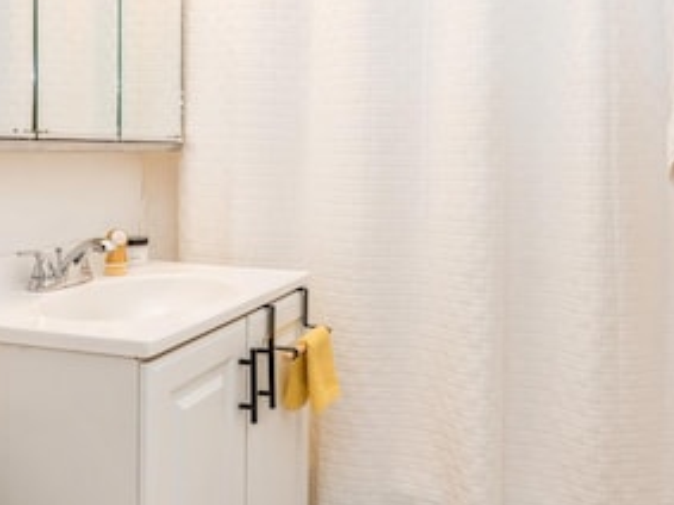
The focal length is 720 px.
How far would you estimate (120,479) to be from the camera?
1.13 m

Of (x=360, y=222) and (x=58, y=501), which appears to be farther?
(x=360, y=222)

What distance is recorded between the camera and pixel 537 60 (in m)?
1.59

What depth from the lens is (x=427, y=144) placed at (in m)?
1.67

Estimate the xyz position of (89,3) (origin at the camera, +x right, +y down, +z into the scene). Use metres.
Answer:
(-0.56, -0.56, 1.55)

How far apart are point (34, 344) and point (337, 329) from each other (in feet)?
2.58

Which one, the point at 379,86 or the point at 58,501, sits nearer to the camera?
the point at 58,501

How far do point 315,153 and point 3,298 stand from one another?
0.76 metres

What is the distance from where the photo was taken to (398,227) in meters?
1.72

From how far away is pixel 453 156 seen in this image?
5.27ft

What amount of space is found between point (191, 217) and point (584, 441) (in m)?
1.08

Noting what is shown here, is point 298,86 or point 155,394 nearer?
point 155,394

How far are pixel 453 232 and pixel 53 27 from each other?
976mm

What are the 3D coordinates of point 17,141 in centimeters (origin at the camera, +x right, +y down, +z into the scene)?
(-62, -22, 137)

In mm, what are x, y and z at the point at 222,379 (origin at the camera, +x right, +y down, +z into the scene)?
(-212, 230, 1356)

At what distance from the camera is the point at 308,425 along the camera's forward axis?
1785 millimetres

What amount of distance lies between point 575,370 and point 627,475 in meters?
0.24

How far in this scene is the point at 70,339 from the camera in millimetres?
1131

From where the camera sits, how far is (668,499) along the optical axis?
1.62 metres

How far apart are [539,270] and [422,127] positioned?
0.42 metres

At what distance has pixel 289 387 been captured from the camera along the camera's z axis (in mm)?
1533
